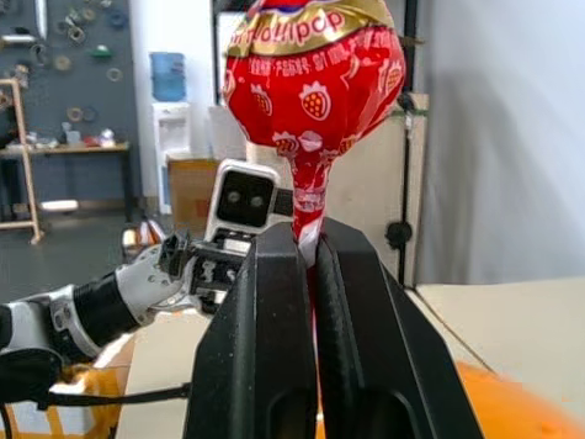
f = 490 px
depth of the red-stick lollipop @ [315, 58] approximately 0.081 m
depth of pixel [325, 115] approximately 0.083 m
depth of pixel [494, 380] approximately 0.199 m
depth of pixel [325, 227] approximately 0.090 m
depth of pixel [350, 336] approximately 0.064 m
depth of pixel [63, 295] approximately 0.385 m
